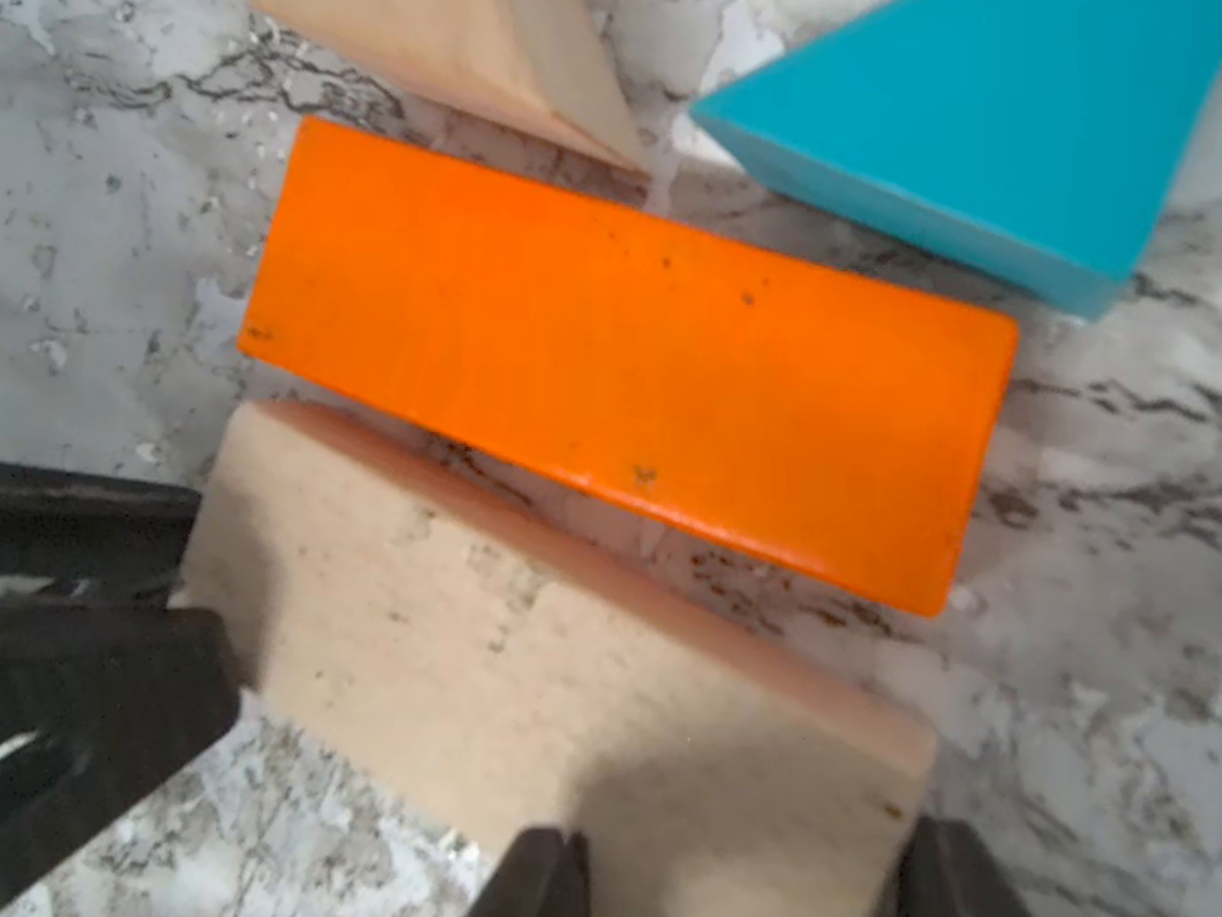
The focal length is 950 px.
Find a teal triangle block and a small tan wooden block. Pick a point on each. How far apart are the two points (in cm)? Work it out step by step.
Teal triangle block: at (988, 115), depth ≈ 7.7 cm
Small tan wooden block: at (489, 661), depth ≈ 9.4 cm
Gap in the image plane ≈ 6.4 cm
Depth gap = 9.4 - 7.7 = 1.7 cm
Distance = √(gap in the image plane² + depth gap²) = √(6.4² + 1.7²) = 6.6 cm
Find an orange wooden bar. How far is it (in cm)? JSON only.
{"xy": [762, 397], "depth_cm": 9.3}
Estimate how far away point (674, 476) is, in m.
0.095
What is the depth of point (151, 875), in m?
0.126
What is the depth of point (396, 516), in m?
0.099
